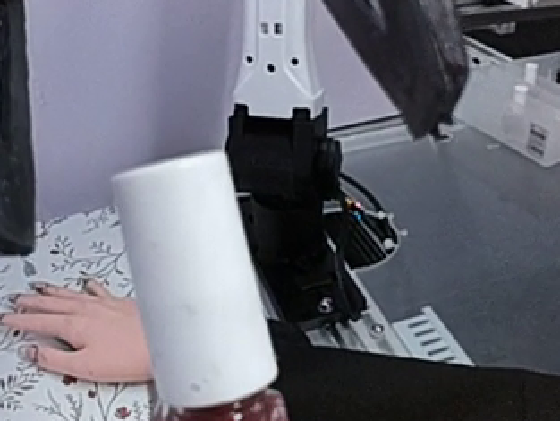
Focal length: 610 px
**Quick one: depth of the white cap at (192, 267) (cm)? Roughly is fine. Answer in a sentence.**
The white cap at (192, 267) appears at a camera distance of 7 centimetres.

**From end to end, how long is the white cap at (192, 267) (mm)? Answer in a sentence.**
Measured along its longest side, the white cap at (192, 267) is about 31 millimetres.

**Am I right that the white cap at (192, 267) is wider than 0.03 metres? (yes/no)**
no

